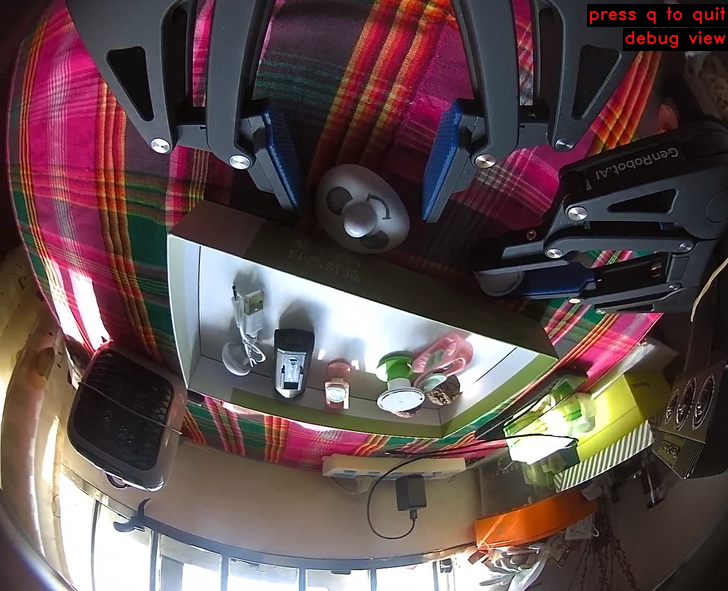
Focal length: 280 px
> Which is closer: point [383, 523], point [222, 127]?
point [222, 127]
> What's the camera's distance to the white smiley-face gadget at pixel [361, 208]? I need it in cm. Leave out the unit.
10.9
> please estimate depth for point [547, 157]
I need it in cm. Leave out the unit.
11.1
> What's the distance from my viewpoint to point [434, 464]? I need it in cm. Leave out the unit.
40.9
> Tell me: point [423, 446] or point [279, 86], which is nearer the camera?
point [279, 86]
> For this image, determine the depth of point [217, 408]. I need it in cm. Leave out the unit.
28.6
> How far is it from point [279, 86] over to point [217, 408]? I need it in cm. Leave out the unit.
33.8
